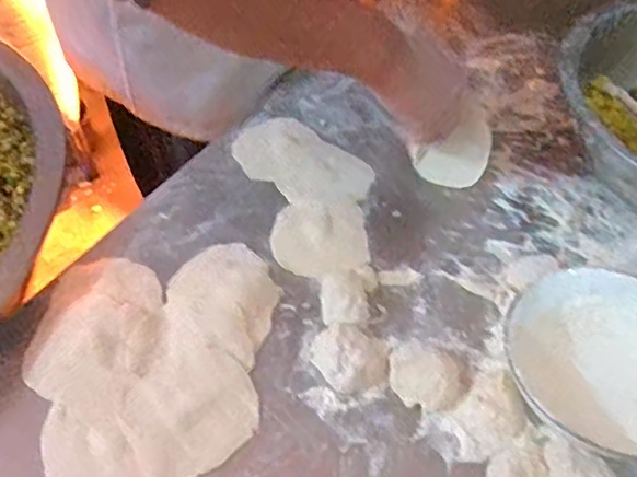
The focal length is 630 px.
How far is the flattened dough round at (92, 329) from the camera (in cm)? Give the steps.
Edges: (76, 266), (76, 390)
Real size: about 11.6 cm
Size in the image = 390 - 266 = 124 px
Depth = focal length * real size / size in the image = 630 * 11.6 / 124 = 58.9 cm
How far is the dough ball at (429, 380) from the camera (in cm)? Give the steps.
Edges: (388, 376), (470, 376)
Real size: about 7.3 cm
Size in the image = 470 - 388 = 82 px
Depth = focal length * real size / size in the image = 630 * 7.3 / 82 = 56.1 cm
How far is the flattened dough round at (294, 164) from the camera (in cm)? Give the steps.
Edges: (242, 130), (359, 200)
Real size: about 16.2 cm
Size in the image = sqrt((359 - 242)^2 + (200 - 130)^2) = 136 px
Depth = focal length * real size / size in the image = 630 * 16.2 / 136 = 75.0 cm
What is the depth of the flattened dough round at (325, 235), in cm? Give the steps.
Edges: (269, 242), (368, 242)
Real size: about 10.6 cm
Size in the image = 368 - 269 = 99 px
Depth = focal length * real size / size in the image = 630 * 10.6 / 99 = 67.5 cm
